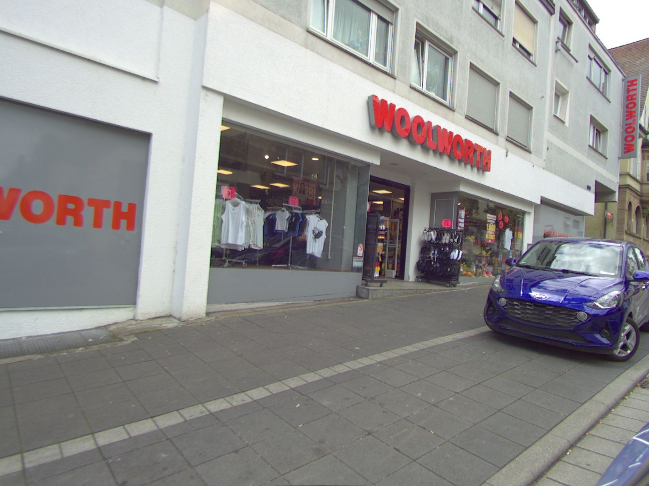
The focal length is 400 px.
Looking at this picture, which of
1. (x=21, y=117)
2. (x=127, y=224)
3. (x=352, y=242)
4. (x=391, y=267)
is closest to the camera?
(x=21, y=117)

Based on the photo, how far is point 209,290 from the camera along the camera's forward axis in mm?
6332

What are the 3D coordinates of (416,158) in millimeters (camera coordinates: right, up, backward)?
(2134, 1879, -9314)

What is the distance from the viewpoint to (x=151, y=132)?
5840 mm

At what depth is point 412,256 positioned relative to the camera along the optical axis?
11.3m

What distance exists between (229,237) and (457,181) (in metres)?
6.94

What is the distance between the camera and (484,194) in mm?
11760

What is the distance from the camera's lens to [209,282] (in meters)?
6.36

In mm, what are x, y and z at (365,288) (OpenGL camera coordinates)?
(854, -922, -8421)

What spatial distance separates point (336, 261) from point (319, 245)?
2.21 feet

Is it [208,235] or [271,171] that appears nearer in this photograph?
[208,235]

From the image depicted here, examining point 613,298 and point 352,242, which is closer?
point 613,298

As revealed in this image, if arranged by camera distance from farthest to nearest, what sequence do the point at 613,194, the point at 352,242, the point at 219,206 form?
the point at 613,194, the point at 352,242, the point at 219,206

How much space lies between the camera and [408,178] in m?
11.2

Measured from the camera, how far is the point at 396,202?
17.0m

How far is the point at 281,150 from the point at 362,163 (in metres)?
2.51

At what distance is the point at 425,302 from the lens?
8.00 meters

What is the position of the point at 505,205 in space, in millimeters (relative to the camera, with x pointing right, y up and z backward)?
(6685, 1335, -14885)

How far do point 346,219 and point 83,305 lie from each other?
5.16 metres

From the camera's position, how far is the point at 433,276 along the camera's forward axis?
11.4m

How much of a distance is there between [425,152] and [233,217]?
4.98 metres

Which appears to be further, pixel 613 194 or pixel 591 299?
pixel 613 194

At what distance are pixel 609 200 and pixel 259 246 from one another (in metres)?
23.2
